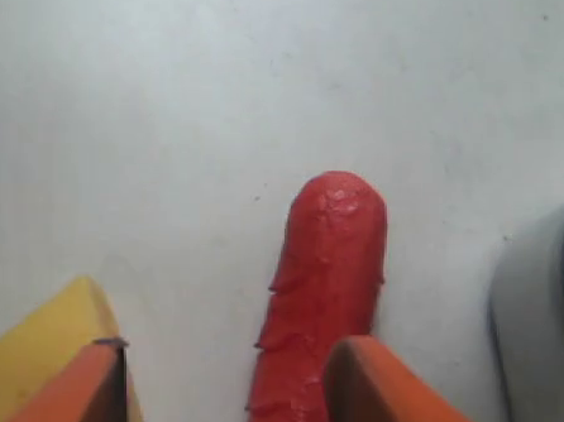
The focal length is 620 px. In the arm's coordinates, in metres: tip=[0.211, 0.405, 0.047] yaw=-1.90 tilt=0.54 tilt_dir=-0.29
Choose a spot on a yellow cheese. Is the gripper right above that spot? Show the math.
Yellow cheese: pixel (24, 383)
Where the gripper would land: (236, 366)
Offset right in the picture ≈ -0.049 m
Offset up in the picture ≈ -0.003 m
Picture right, in the arm's axes = (cos(yaw), sin(yaw)) = (cos(-1.90), sin(-1.90)) = (-0.323, -0.946)
Picture up, in the arm's axes = (-sin(yaw), cos(yaw)) = (0.946, -0.323)
Move = offset right × picture right + offset up × picture up = -0.049 × (-0.323, -0.946) + (-0.003) × (0.946, -0.323) = (0.013, 0.047) m
New position = tip + move = (0.211, 0.405) + (0.013, 0.047) = (0.224, 0.452) m
Length of the move = √(0.013² + 0.047²) = 0.049 m
Lined up (within 0.02 m)? 0.049 ≥ 0.02, so no
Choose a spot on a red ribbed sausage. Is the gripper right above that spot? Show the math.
Red ribbed sausage: pixel (323, 321)
Where the gripper would land: (236, 366)
Offset right in the picture ≈ 0.022 m
Offset up in the picture ≈ 0.013 m
Picture right, in the arm's axes = (cos(yaw), sin(yaw)) = (cos(-1.90), sin(-1.90)) = (-0.323, -0.946)
Picture up, in the arm's axes = (-sin(yaw), cos(yaw)) = (0.946, -0.323)
Move = offset right × picture right + offset up × picture up = 0.022 × (-0.323, -0.946) + 0.013 × (0.946, -0.323) = (0.005, -0.025) m
New position = tip + move = (0.211, 0.405) + (0.005, -0.025) = (0.216, 0.380) m
Length of the move = √(0.005² + (-0.025)²) = 0.025 m
Lined up (within 0.02 m)? 0.025 ≥ 0.02, so no
